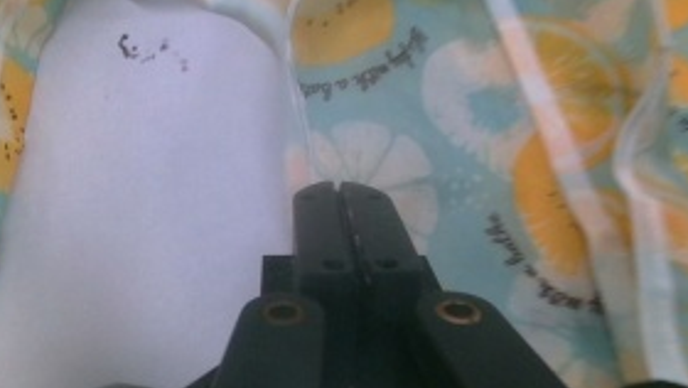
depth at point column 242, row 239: 14.2 cm
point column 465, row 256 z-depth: 13.5 cm
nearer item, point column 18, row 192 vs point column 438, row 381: point column 438, row 381
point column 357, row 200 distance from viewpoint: 10.3 cm
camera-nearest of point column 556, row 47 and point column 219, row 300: point column 219, row 300
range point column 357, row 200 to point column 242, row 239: 5.0 cm
